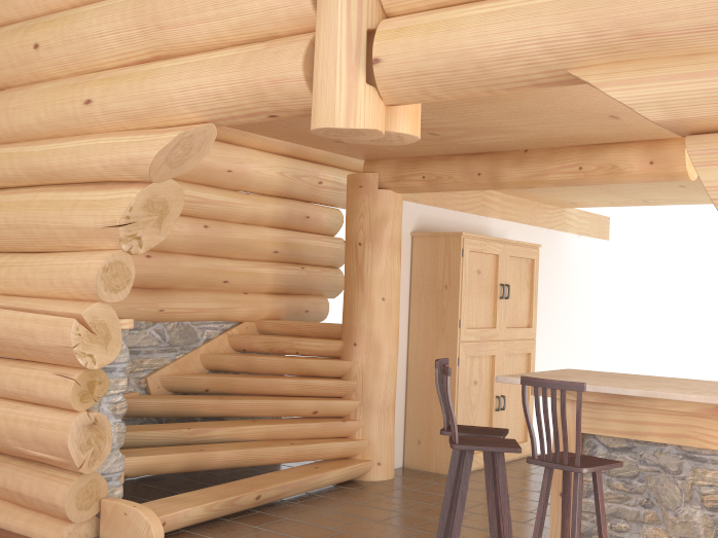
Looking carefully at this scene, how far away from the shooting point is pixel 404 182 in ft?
28.0

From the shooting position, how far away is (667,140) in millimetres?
7159

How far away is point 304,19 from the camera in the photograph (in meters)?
5.06

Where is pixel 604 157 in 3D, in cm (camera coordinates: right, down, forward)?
(195, -88, 742)

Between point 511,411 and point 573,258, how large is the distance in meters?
3.52

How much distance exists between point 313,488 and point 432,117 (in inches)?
130

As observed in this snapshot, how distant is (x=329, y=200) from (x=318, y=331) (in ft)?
6.05

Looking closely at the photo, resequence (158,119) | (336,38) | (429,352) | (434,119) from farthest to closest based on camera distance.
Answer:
1. (429,352)
2. (434,119)
3. (158,119)
4. (336,38)

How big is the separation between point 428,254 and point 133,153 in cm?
419

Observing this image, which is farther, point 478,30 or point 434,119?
point 434,119

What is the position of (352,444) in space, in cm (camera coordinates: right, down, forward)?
(-6, 163, 841)

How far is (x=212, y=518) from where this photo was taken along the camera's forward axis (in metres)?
6.68

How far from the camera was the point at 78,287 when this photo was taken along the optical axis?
611cm

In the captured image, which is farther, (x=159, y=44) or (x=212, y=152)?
(x=212, y=152)

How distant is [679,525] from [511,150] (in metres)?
3.64

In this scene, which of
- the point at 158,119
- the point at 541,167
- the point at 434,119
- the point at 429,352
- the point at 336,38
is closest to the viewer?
the point at 336,38

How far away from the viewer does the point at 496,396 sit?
9.69 metres

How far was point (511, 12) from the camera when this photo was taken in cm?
425

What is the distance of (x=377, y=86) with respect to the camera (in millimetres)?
4823

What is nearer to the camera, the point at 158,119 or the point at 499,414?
the point at 158,119

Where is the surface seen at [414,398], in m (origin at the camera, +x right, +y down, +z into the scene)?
(0.56, 1.32, 9.30)

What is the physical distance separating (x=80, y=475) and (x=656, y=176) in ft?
15.9

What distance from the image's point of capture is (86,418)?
6013mm
